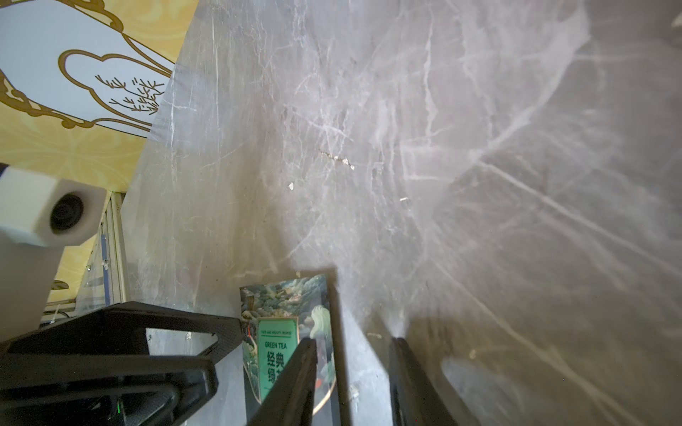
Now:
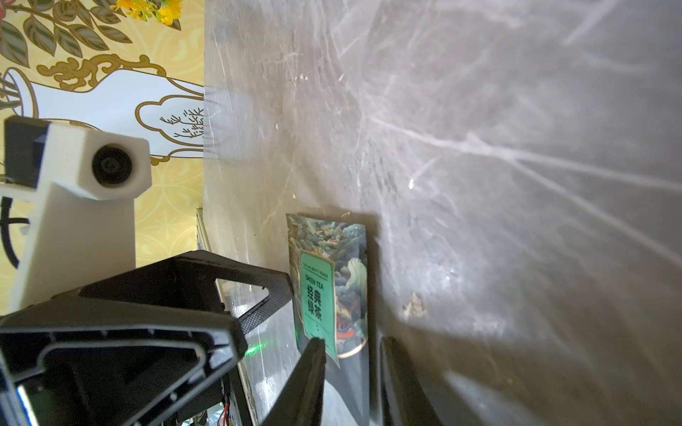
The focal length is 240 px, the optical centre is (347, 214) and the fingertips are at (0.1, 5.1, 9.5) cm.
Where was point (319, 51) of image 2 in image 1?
[380, 155]
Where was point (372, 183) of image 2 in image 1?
[421, 325]
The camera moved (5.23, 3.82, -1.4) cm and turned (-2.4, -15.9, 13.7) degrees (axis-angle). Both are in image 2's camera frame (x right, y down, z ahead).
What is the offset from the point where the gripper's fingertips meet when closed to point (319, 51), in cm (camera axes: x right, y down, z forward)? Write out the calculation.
Same point in image 1: (380, 155)
Lens distortion: small
With the camera's turn undone = (380, 155) rotated by (2.4, 15.9, -13.7) degrees = (435, 124)
Disparity in x = 435 - 319 = 116 px
Pixels from centre = 435 - 347 = 88 px
Depth = (focal length * move right - pixels from centre * move ahead) / disparity = (240 * 5.23 - 88 * (-1.4)) / 116 = (1255.2 - (-123.2)) / 116 = 1378.4 / 116 = 11.9 cm
Right of the camera: about -1.4 cm
Down from the camera: about -7.6 cm
Offset = (right, down, depth) - fingertips = (-1.4, -7.6, 11.9) - (0.1, 5.1, 9.5) = (-1.5, -12.7, 2.4) cm
Between the fingers? no
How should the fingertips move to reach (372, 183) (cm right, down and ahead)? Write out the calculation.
Same point in image 1: (421, 325)
Lens distortion: small
With the camera's turn undone = (421, 325) rotated by (2.4, 15.9, -13.7) degrees = (528, 297)
Disparity in x = 528 - 372 = 156 px
Pixels from centre = 528 - 347 = 181 px
Depth = (focal length * move right - pixels from centre * move ahead) / disparity = (240 * 5.23 - 181 * (-1.4)) / 156 = (1255.2 - (-253.4)) / 156 = 1508.6 / 156 = 9.7 cm
Right of the camera = (x - centre x) * depth / focal length = (372 - 347) * 9.7 / 240 = 1.0 cm
Down from the camera = (y - centre y) * depth / focal length = (183 - 214) * 9.7 / 240 = -1.3 cm
Offset = (right, down, depth) - fingertips = (1.0, -1.3, 9.7) - (0.1, 5.1, 9.5) = (0.9, -6.4, 0.2) cm
Between the fingers? no
